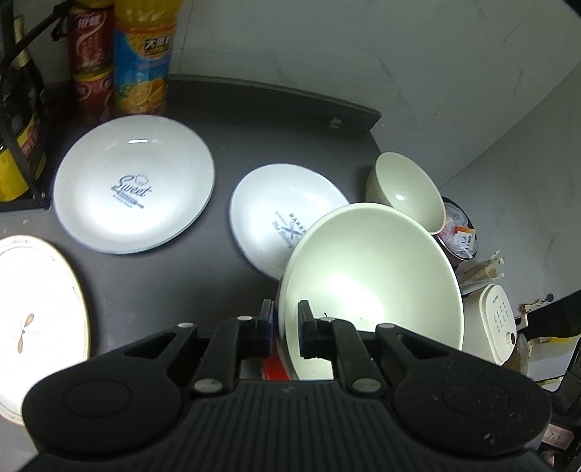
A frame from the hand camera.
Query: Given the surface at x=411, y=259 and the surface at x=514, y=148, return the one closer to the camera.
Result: The surface at x=411, y=259
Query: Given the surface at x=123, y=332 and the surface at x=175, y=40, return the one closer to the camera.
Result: The surface at x=123, y=332
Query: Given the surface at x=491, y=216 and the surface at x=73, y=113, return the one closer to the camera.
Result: The surface at x=73, y=113
